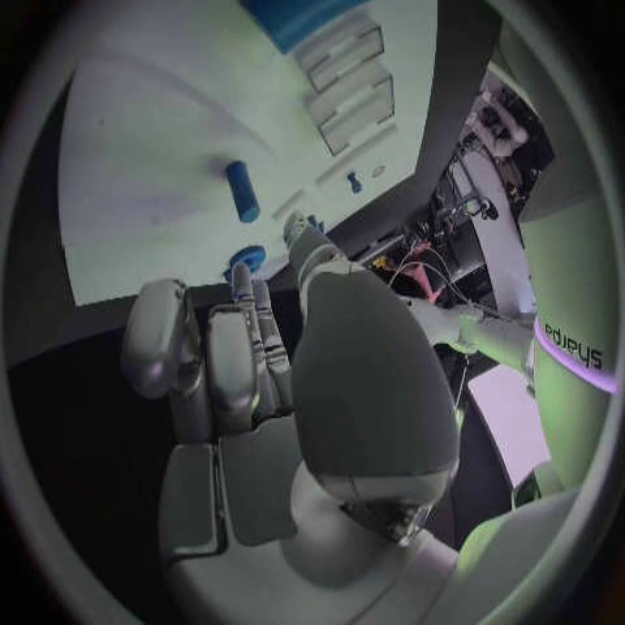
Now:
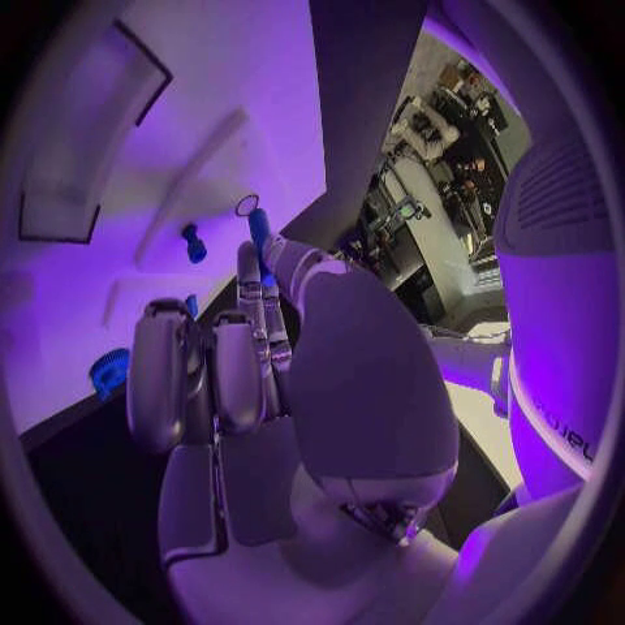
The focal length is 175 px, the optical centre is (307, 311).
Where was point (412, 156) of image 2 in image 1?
[481, 151]
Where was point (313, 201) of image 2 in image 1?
[405, 179]
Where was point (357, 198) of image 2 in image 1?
[431, 182]
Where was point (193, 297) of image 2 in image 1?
[322, 223]
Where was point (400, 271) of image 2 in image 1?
[460, 265]
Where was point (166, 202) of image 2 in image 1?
[351, 155]
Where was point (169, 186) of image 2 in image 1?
[357, 148]
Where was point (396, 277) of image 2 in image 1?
[456, 271]
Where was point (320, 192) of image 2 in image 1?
[410, 173]
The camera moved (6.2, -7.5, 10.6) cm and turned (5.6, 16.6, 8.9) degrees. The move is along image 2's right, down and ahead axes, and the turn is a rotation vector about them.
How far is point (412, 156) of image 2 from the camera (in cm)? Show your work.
Same point in image 1: (481, 151)
Lens distortion: too large to triangulate
Depth by eye: about 195.2 cm
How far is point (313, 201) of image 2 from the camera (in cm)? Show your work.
Same point in image 1: (405, 179)
Lens distortion: too large to triangulate
Depth by eye: about 22.4 cm
